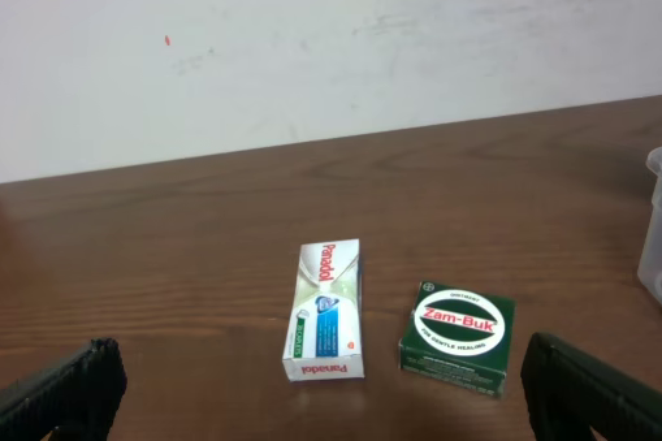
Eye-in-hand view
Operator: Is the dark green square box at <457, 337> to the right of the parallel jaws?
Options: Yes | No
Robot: Yes
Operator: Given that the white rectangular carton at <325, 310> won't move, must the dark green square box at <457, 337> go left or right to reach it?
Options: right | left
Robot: left
